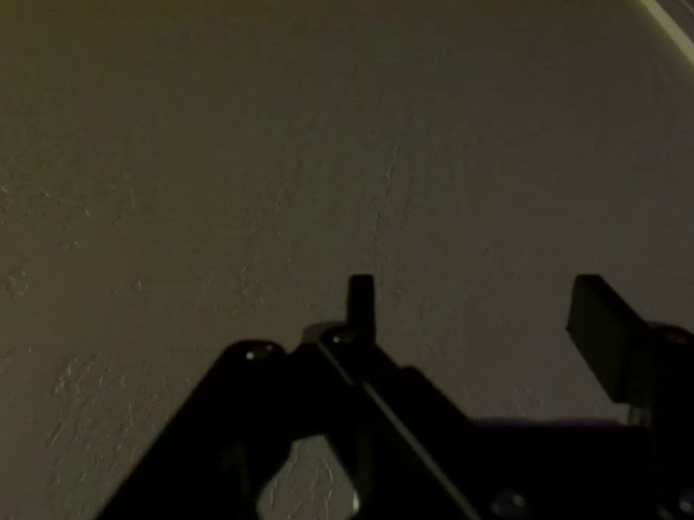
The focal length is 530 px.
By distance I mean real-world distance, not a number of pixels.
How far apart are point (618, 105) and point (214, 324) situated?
17.10 inches

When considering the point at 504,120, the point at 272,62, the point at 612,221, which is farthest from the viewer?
the point at 272,62

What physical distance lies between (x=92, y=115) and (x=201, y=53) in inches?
5.97

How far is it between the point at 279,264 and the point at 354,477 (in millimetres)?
264

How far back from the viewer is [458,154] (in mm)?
455

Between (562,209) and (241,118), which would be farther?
(241,118)

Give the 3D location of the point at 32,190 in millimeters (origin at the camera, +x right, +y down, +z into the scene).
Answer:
(-247, -55, 436)

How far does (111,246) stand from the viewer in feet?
1.27

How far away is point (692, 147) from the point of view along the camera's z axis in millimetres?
452

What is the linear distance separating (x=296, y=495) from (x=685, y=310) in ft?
0.86

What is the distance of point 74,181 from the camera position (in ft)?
1.45

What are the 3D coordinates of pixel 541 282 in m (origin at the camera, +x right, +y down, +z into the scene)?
(0.130, 0.015, 0.346)

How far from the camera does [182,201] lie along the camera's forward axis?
16.50 inches

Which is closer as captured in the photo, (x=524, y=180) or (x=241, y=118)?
(x=524, y=180)

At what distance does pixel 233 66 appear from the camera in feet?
1.90

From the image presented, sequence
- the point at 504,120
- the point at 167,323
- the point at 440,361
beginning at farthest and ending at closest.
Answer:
the point at 504,120 → the point at 167,323 → the point at 440,361

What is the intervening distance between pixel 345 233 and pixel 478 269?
99 millimetres

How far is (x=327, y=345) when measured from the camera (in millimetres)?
120

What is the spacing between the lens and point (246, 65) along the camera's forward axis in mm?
580

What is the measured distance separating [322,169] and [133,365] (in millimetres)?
214

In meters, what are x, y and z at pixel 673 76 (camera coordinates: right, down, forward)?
(0.350, -0.198, 0.549)

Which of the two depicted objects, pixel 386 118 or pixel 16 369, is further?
pixel 386 118

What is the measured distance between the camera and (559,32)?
63.1cm
